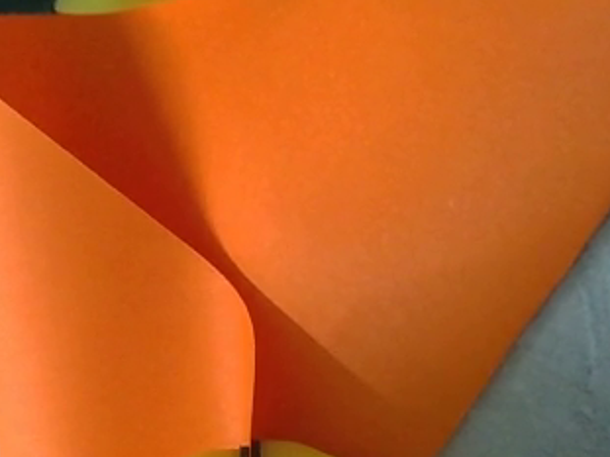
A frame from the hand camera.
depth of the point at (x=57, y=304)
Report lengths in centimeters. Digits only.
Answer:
10.7
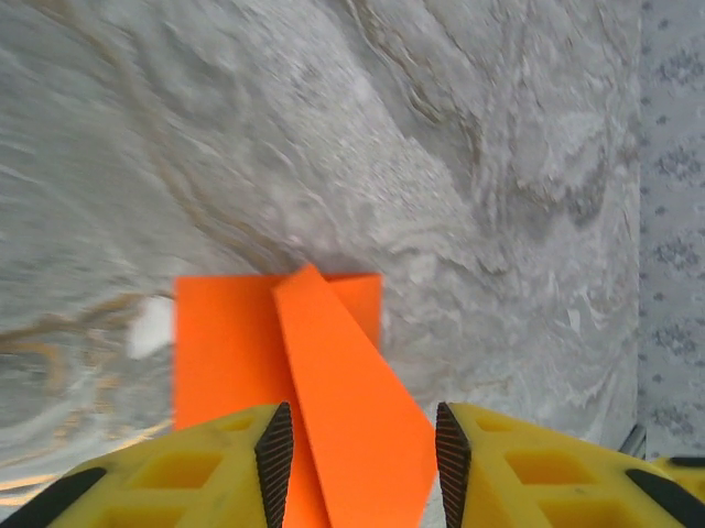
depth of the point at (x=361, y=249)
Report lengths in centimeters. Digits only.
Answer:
19.4
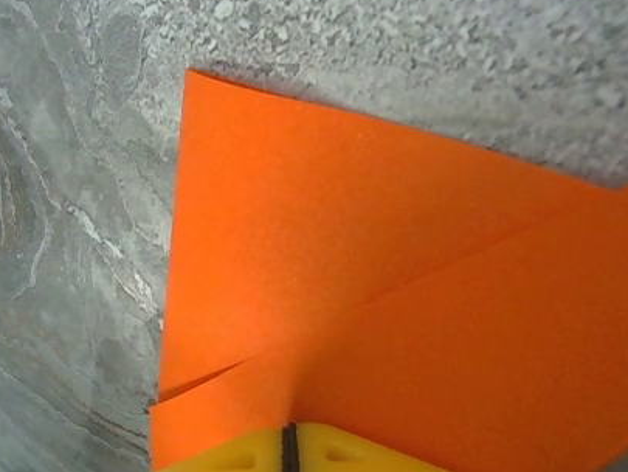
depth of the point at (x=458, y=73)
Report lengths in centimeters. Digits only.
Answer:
6.7
